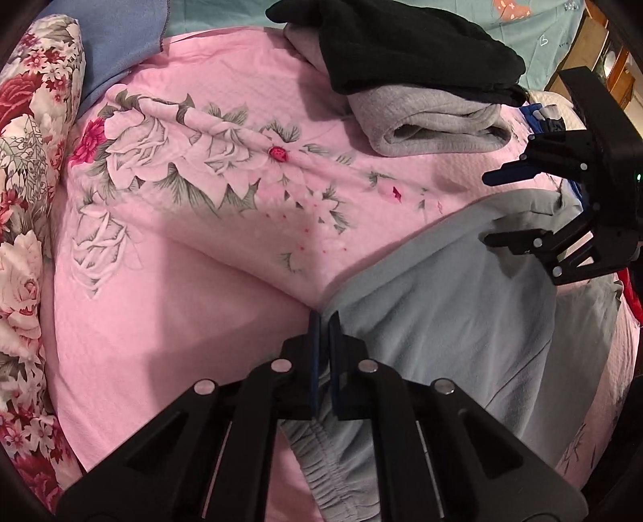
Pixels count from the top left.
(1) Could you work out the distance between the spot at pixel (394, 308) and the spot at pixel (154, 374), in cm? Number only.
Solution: 14.7
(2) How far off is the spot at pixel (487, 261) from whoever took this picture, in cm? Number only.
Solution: 17.2
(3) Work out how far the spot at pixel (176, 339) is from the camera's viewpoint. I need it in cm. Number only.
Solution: 11.7
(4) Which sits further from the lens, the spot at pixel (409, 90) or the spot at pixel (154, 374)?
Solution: spot at pixel (409, 90)
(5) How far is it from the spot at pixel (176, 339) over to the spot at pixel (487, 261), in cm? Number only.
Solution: 23.1
